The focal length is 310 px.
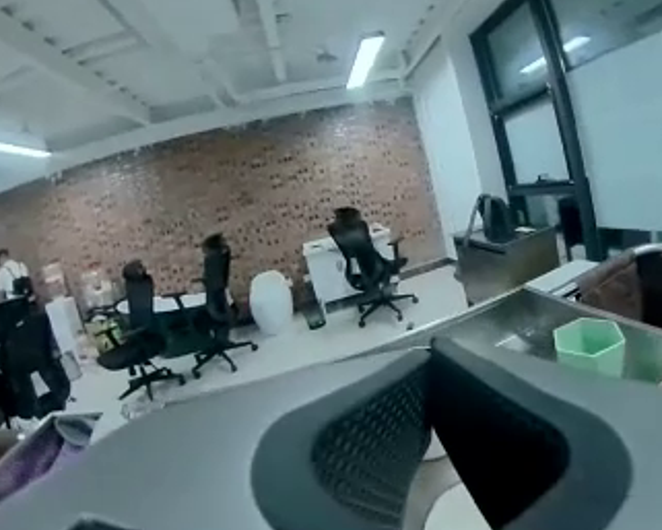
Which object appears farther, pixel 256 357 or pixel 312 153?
pixel 312 153

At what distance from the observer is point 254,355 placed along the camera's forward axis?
3299 mm

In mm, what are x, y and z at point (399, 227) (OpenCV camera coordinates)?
(886, -480, 4063)

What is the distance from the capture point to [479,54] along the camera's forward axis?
238.8cm

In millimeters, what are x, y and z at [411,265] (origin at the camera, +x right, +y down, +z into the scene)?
(1041, 20, 4051)

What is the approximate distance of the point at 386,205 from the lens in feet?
13.134

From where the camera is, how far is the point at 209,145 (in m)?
3.788

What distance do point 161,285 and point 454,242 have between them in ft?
11.796

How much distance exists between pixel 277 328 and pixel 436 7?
3822mm

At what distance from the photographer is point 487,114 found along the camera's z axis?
2.580m

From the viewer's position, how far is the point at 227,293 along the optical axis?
3.250 metres

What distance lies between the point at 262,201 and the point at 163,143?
1.474 m

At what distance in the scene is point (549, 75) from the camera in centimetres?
160.4

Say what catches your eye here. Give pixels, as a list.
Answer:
- mug (592, 349)

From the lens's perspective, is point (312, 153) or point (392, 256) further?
point (312, 153)

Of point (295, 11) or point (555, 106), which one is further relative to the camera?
point (295, 11)

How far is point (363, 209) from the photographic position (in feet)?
13.158

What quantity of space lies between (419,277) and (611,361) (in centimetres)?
374.1
